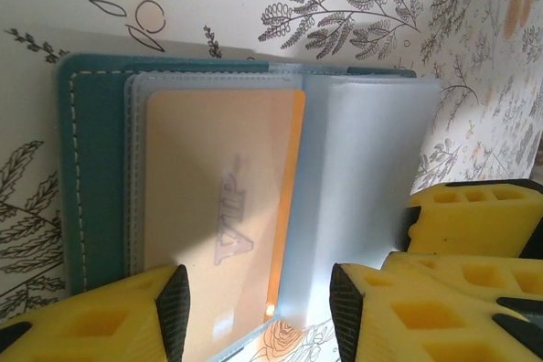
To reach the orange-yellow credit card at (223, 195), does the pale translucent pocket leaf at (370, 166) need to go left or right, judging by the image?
left

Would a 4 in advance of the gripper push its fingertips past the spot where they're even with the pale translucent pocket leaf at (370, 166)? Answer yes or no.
yes

